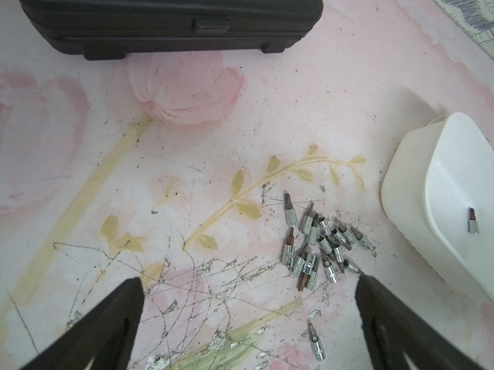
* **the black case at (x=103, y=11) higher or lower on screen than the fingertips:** higher
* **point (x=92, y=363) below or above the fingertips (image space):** below
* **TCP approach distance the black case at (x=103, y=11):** 4.1 in
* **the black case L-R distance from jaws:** left: 3.6 in
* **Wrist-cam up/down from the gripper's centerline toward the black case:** up
